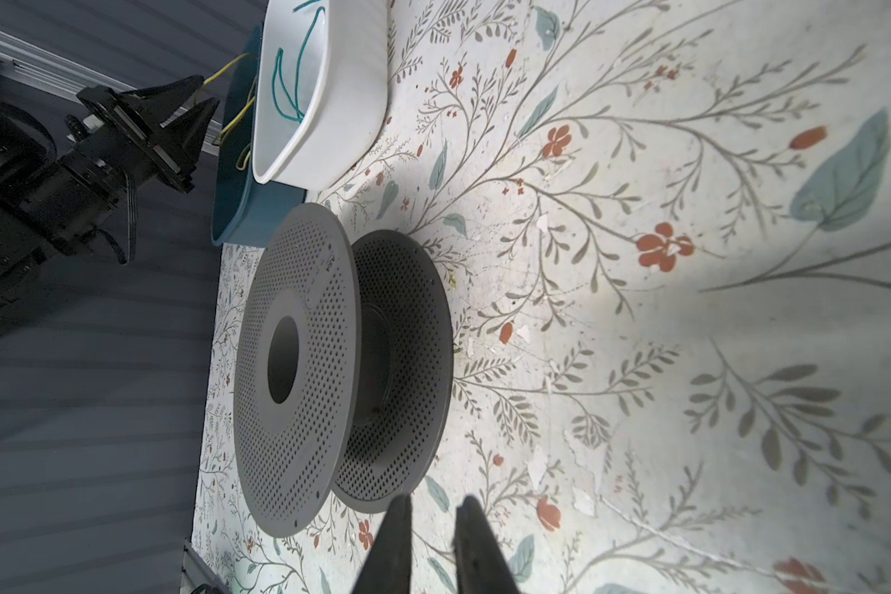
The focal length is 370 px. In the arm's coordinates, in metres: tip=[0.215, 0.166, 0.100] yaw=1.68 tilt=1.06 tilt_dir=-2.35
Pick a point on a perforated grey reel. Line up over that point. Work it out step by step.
Perforated grey reel: at (345, 359)
Going straight down, the gripper lands at: (596, 478)
Gap right in the picture ~ -0.088 m
Gap up in the picture ~ 0.049 m
Picture right, in the arm's axes = (cos(yaw), sin(yaw)) = (cos(1.68), sin(1.68)) = (-0.109, 0.994)
Picture up, in the arm's axes = (-sin(yaw), cos(yaw)) = (-0.994, -0.109)
Move = gap right * picture right + gap up * picture up = -0.088 * (-0.109, 0.994) + 0.049 * (-0.994, -0.109) = (-0.039, -0.093) m
Target = tip + move = (0.215, 0.166) + (-0.039, -0.093) = (0.176, 0.073) m
Distance to move = sqrt((-0.039)**2 + (-0.093)**2) = 0.101 m
Lined up before moving (within 0.02 m)? 0.101 >= 0.02, so no
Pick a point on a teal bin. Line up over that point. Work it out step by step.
Teal bin: at (252, 207)
Going straight down, the gripper lands at: (596, 478)
Gap right in the picture ~ -0.326 m
Gap up in the picture ~ 0.233 m
Picture right, in the arm's axes = (cos(yaw), sin(yaw)) = (cos(1.68), sin(1.68)) = (-0.109, 0.994)
Picture up, in the arm's axes = (-sin(yaw), cos(yaw)) = (-0.994, -0.109)
Move = gap right * picture right + gap up * picture up = -0.326 * (-0.109, 0.994) + 0.233 * (-0.994, -0.109) = (-0.196, -0.349) m
Target = tip + move = (0.215, 0.166) + (-0.196, -0.349) = (0.019, -0.183) m
Distance to move = sqrt((-0.196)**2 + (-0.349)**2) = 0.400 m
Lined up before moving (within 0.02 m)? 0.400 >= 0.02, so no
